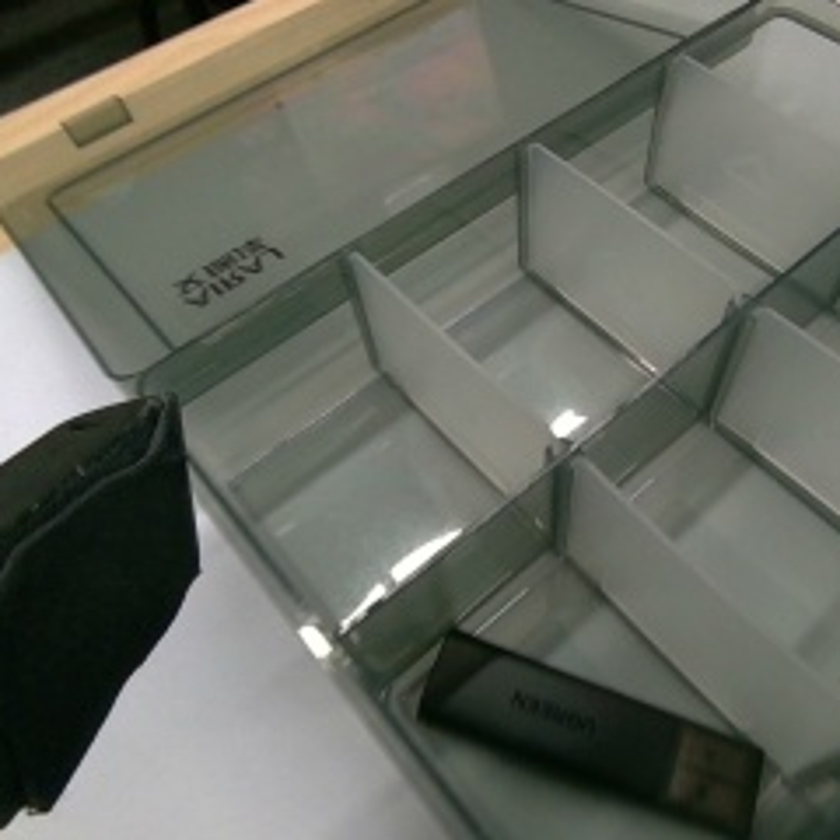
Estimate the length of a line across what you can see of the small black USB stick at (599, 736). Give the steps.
True span ≈ 6.1 cm
Opposite edges: (427, 670), (757, 797)
Span in the image = sqrt((757 - 427)^2 + (797 - 670)^2) = 354 px
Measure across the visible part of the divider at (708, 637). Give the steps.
True span ≈ 5.8 cm
Opposite edges: (569, 510), (835, 753)
Span in the image = sqrt((835 - 569)^2 + (753 - 510)^2) = 360 px
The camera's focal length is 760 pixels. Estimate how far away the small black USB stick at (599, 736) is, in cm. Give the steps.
Depth = focal length * true span / span in the image = 760 * 6.1 / 354 = 13.1 cm
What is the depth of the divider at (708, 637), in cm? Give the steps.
Depth = focal length * true span / span in the image = 760 * 5.8 / 360 = 12.2 cm
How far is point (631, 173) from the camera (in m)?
0.22
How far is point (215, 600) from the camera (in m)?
0.16
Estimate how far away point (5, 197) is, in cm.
21.6
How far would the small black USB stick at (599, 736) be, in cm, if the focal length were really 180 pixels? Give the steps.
Depth = focal length * true span / span in the image = 180 * 6.1 / 354 = 3.1 cm
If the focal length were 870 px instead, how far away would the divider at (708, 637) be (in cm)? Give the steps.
Depth = focal length * true span / span in the image = 870 * 5.8 / 360 = 14.0 cm
